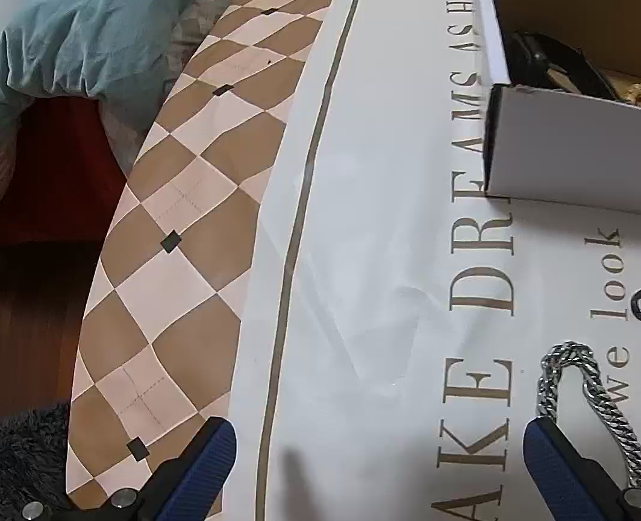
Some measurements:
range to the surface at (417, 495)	4.8 inches
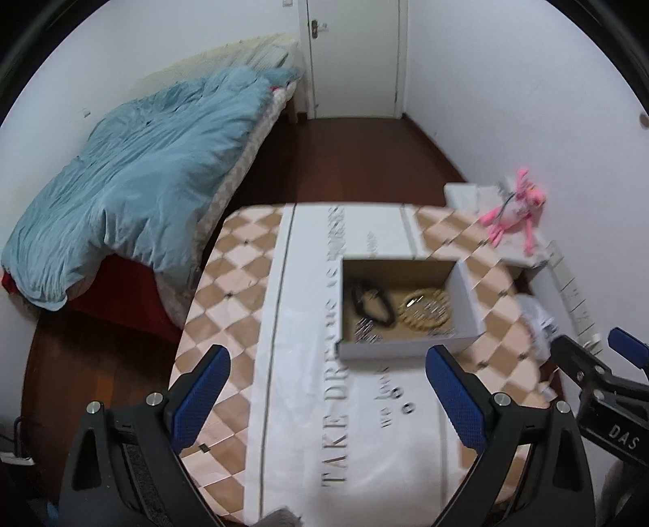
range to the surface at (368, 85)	70.9 inches
